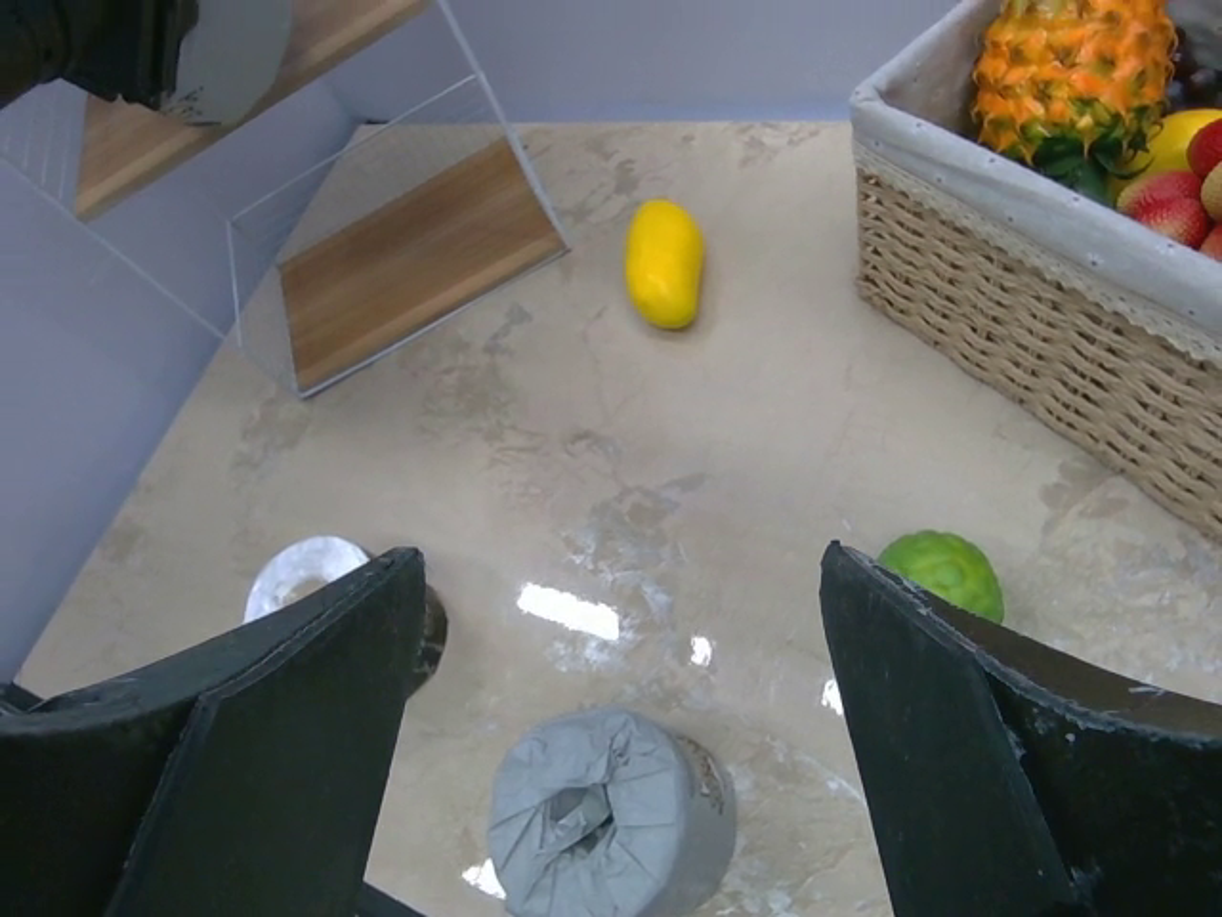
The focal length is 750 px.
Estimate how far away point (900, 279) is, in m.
0.517
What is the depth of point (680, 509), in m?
0.548
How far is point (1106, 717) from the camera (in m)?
0.062
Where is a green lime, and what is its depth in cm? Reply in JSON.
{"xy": [940, 562], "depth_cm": 40.7}
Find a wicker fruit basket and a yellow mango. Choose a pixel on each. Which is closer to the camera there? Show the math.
Wicker fruit basket: at (1075, 310), depth ≈ 39.8 cm
Yellow mango: at (663, 258), depth ≈ 59.1 cm
Compare the depths: 39.8 < 59.1
Answer: wicker fruit basket
